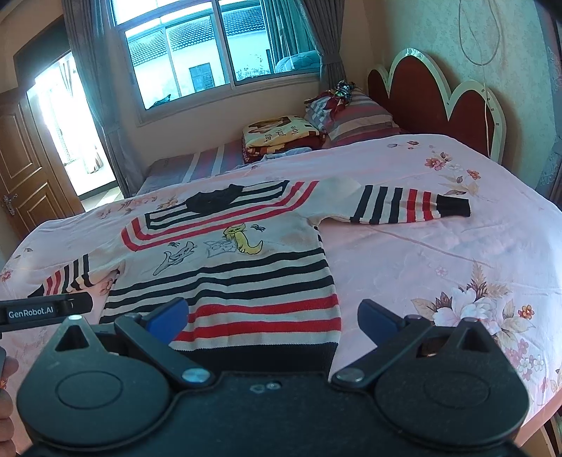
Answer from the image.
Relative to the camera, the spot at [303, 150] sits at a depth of 129 centimeters.
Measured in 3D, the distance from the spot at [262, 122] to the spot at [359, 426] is 209 centimeters.
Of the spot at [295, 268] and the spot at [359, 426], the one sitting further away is the spot at [295, 268].
